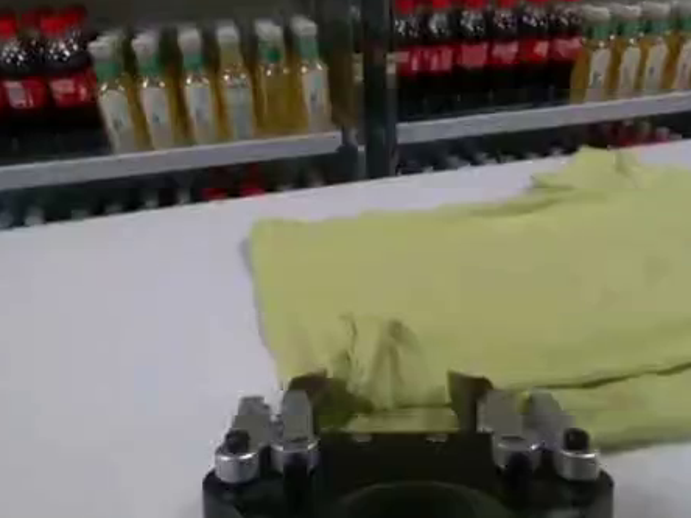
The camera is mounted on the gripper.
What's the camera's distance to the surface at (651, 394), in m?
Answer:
0.244 m
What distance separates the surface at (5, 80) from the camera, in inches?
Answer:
34.6 in
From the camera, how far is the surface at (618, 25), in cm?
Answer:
108.0 cm
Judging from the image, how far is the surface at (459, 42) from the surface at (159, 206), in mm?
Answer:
716 mm
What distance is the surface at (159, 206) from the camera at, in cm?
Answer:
112.2 cm
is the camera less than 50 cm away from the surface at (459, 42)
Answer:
no
